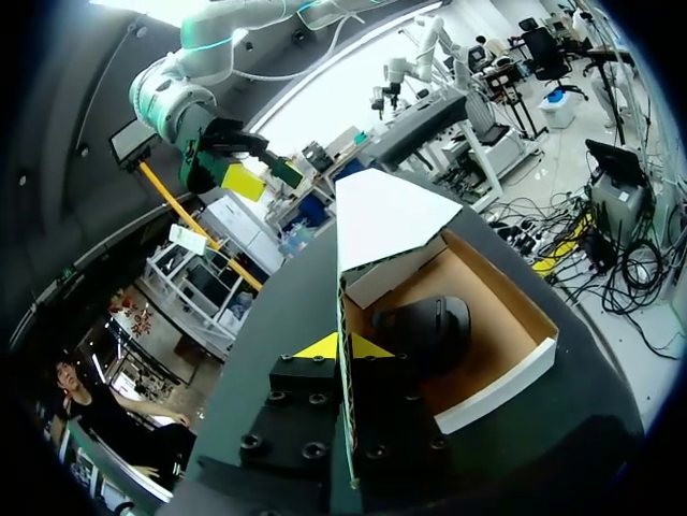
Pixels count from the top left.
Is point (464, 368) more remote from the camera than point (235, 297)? no
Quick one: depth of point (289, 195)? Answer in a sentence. I'd say 4.8 m.
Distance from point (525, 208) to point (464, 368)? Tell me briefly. ~1.5 m
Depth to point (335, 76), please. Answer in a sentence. The camera is 3.7 m from point (335, 76).
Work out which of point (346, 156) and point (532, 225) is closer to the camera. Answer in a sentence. That's point (532, 225).
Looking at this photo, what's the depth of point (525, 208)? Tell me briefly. Roughly 1.1 m from the viewpoint.
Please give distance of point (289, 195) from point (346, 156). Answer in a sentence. My estimate is 1.6 m.
